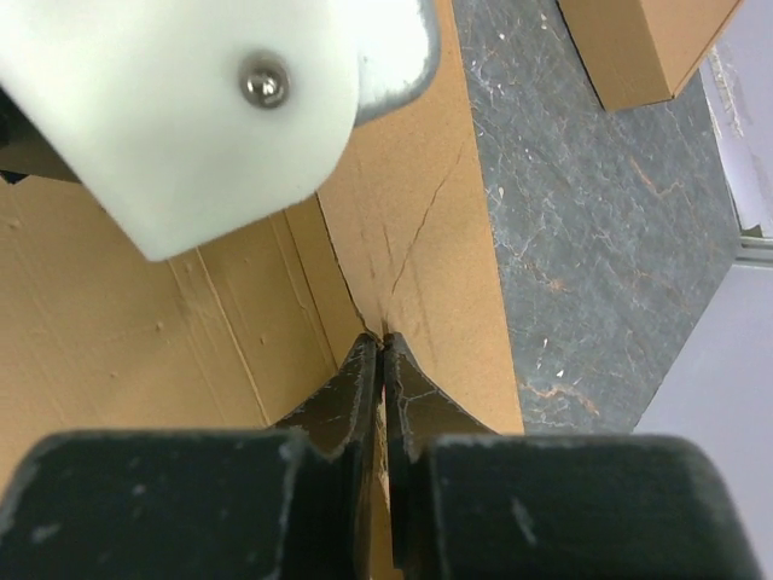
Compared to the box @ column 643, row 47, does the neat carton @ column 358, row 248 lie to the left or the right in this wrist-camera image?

left

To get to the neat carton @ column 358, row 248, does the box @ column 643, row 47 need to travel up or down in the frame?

down

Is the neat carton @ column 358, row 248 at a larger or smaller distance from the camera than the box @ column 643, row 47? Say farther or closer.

closer

